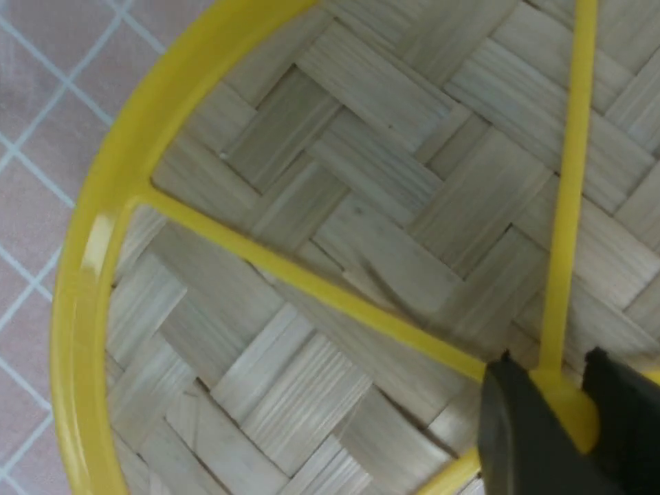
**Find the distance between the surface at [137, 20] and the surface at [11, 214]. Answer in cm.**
10.4 cm

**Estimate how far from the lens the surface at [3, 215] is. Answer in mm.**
278 mm

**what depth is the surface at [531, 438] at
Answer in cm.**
9.4 cm

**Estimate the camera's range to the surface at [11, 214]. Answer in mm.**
278 mm

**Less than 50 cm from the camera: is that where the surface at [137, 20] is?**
Yes

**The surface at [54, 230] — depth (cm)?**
27.8 cm

